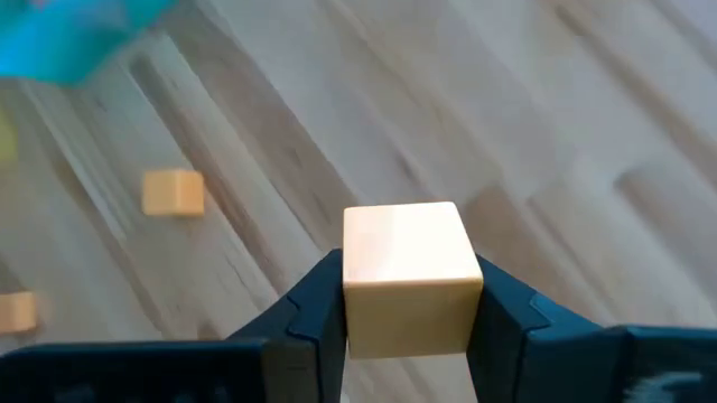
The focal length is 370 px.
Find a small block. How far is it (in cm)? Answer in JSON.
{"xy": [411, 269], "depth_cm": 8.3}
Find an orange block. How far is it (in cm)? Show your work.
Pixel: (18, 311)
Opposite edges: (18, 293), (18, 331)
Span in pixels = 331 - 293 = 38 px
Real span ≈ 3.0 cm
Depth = focal length · real span / span in pixels = 370 · 3.0 / 38 = 29.2 cm
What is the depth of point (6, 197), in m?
0.310
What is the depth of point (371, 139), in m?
0.257
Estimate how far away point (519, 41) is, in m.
0.242
